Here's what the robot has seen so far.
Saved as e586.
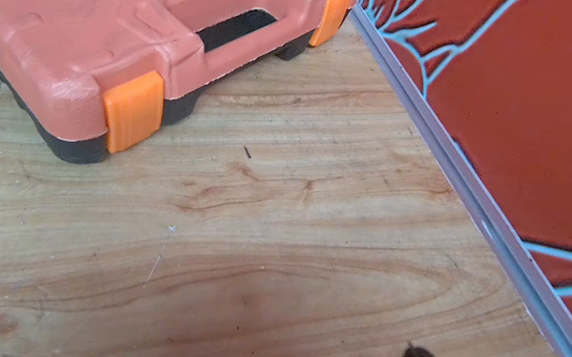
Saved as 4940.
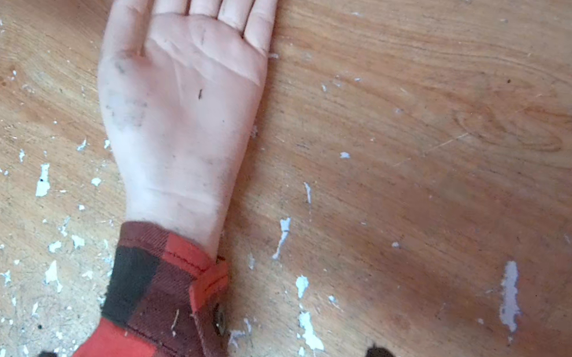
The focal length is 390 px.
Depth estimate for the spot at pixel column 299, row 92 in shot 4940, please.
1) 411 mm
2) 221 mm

2) 221 mm

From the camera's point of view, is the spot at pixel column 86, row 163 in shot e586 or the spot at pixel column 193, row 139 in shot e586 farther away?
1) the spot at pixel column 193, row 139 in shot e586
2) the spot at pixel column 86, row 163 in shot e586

1) the spot at pixel column 193, row 139 in shot e586

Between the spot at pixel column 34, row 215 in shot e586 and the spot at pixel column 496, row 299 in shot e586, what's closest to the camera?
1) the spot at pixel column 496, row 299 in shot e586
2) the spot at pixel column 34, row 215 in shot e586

2) the spot at pixel column 34, row 215 in shot e586

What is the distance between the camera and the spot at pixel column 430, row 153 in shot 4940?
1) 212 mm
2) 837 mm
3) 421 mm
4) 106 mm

1) 212 mm

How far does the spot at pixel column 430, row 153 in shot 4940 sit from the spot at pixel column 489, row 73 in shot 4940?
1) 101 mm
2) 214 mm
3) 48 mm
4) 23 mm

3) 48 mm

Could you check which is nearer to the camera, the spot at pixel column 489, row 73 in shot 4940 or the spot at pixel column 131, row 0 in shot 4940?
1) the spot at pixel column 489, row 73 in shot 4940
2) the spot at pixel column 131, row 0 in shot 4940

2) the spot at pixel column 131, row 0 in shot 4940

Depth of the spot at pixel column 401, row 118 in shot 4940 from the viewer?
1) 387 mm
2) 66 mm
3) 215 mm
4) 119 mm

3) 215 mm

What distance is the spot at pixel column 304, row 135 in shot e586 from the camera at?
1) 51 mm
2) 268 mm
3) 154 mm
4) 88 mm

2) 268 mm

